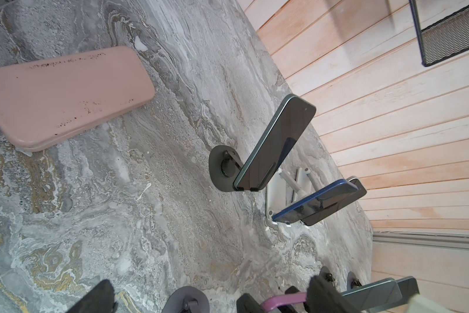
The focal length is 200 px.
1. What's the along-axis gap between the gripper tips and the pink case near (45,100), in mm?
146
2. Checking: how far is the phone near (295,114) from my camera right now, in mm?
262
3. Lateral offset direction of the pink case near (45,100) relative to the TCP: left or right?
left
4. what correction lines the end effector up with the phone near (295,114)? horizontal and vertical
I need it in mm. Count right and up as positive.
116, 40
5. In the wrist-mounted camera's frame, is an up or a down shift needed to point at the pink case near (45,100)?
up
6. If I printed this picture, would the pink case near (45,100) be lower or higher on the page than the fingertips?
higher
